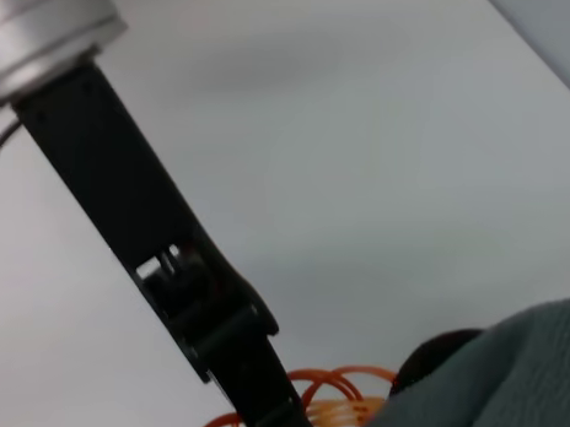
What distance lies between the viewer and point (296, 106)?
1.536 feet

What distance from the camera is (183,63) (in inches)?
19.44

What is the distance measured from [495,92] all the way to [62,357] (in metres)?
0.303

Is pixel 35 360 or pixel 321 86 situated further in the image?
pixel 321 86

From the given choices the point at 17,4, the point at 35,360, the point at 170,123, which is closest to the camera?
the point at 17,4

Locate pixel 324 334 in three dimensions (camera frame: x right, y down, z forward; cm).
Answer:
(1.9, 5.9, 36.8)

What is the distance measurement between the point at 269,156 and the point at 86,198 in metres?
0.263

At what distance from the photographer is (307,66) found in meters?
0.493

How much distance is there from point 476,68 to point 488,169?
9.0cm

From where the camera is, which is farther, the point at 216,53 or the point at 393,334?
the point at 216,53

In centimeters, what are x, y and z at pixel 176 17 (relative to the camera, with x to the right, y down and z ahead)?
(-7.4, -13.4, 52.4)

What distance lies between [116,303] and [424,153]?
19.6cm

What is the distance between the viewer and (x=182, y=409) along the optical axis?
0.340m

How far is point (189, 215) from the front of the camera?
0.188m

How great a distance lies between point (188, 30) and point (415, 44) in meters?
0.151

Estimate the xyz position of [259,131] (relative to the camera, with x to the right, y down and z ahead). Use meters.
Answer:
(-0.015, -0.048, 0.452)

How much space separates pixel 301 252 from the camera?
39.5cm

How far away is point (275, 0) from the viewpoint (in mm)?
536

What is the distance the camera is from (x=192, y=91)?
18.74 inches

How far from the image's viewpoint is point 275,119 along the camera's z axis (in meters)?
0.460

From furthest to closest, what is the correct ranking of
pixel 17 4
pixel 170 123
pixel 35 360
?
pixel 170 123 > pixel 35 360 > pixel 17 4
